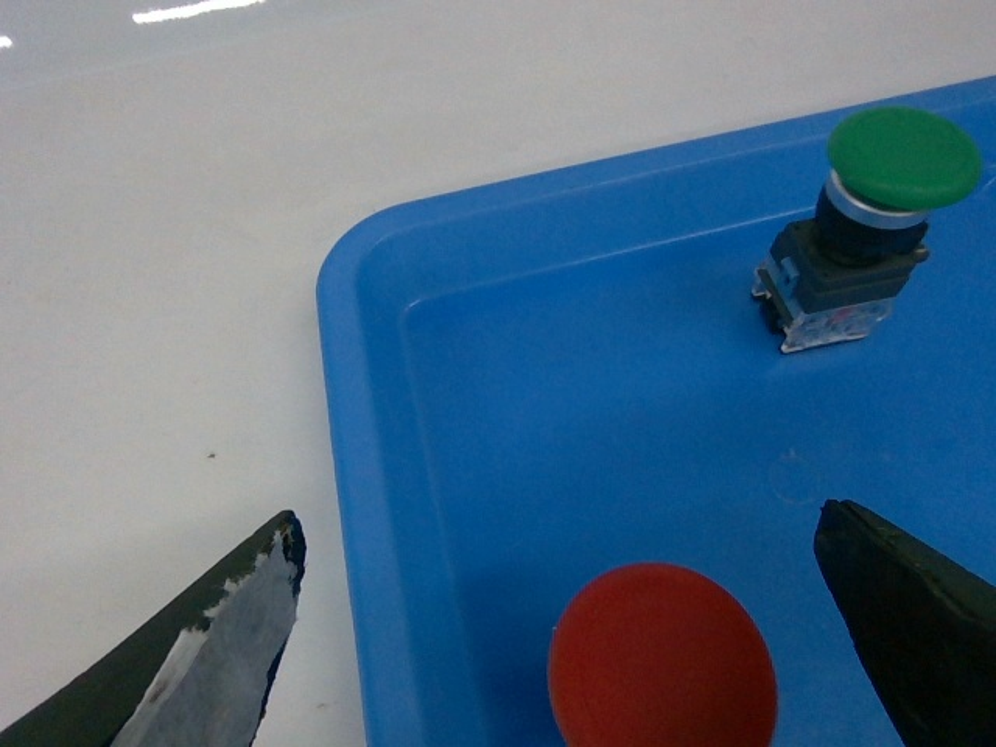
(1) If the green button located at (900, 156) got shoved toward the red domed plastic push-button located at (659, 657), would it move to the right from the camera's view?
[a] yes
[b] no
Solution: [b]
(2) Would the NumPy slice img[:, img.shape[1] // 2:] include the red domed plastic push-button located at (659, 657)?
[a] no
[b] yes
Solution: [b]
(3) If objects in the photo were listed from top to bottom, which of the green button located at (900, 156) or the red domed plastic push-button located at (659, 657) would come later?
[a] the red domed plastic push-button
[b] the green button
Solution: [a]
